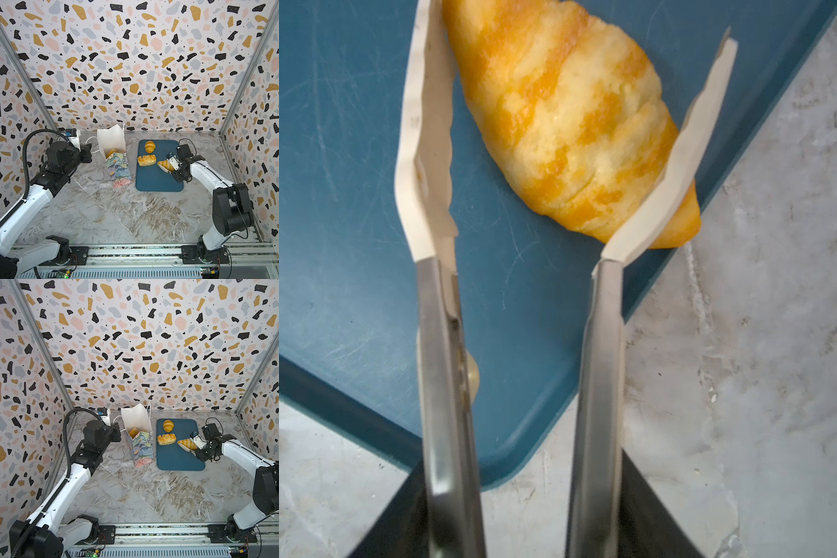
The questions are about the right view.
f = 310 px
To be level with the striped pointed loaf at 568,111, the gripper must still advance 5.6cm.
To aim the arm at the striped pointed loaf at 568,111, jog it 1.6cm right and 8.7cm up.
